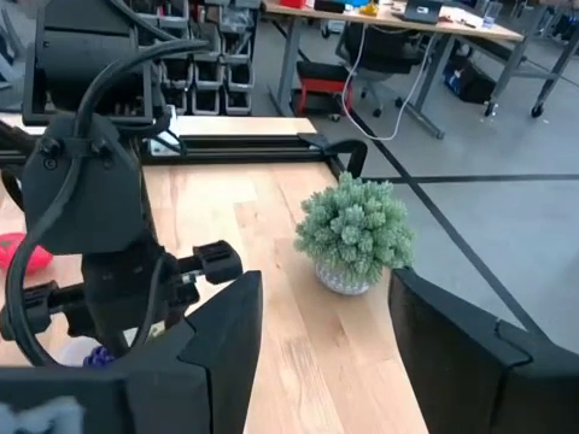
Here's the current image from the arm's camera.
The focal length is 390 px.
Q1. Of the surface at (387, 154) and the surface at (87, 48), which has the smaller depth?
A1. surface at (87, 48)

Q2. Compare the depth of the surface at (204, 187) and the surface at (395, 179); which is closer to the camera?
A2. surface at (204, 187)

Q3. Camera distance of the surface at (426, 402) (inches)? A rough figure will do.
A3. 3

Q4. How far is the surface at (395, 179) away from the surface at (344, 326) (inches)? A rough figure will do.
A4. 79

Q5. Estimate the camera's range to the surface at (138, 181). (Unit: inches) A rough figure will do.
A5. 8

Q6. How far back from the lens is the surface at (344, 326) (inches)? A rough figure will do.
A6. 19

Q7. The surface at (138, 181) and the surface at (387, 154): distance (inches)? A rough figure will do.
A7. 99

Q8. Q: distance between the surface at (426, 402) and the surface at (204, 187) (inches)? A rough figure will do.
A8. 24

